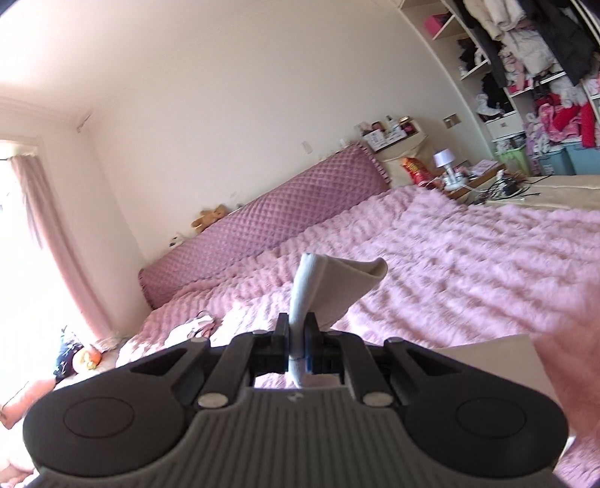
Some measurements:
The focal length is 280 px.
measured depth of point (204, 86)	204 centimeters
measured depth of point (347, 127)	207 centimeters
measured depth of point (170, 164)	218 centimeters
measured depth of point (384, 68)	196 centimeters
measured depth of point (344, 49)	194 centimeters
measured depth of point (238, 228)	200 centimeters
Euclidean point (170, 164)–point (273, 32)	150 centimeters
